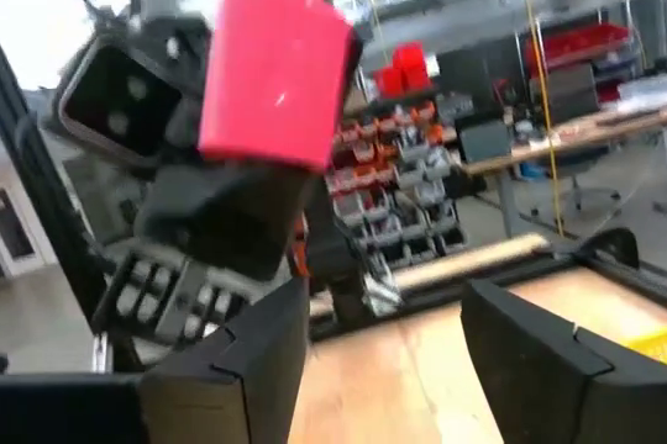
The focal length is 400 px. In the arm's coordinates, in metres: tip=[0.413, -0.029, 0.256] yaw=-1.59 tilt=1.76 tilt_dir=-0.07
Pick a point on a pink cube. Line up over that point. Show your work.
Pink cube: at (277, 75)
Where the gripper would land: (384, 291)
Gap right in the image ≈ -0.012 m
Gap up in the image ≈ -0.005 m, ignoring height (the point only appears above the landing spot because of the viewpoint)
Image right, in the arm's axes = (cos(yaw), sin(yaw)) = (cos(-1.59), sin(-1.59)) = (-0.019, -1.000)
Image up, in the arm's axes = (-sin(yaw), cos(yaw)) = (1.000, -0.019)
Move = gap right × image right + gap up × image up = -0.012 × (-0.019, -1.000) + (-0.005) × (1.000, -0.019) = (-0.005, 0.012) m
Goal = tip + move = (0.413, -0.029) + (-0.005, 0.012) = (0.408, -0.017) m
Length of the move = √((-0.005)² + 0.012²) = 0.013 m
Lined up already (within 0.02 m)? 0.013 < 0.02, so yes
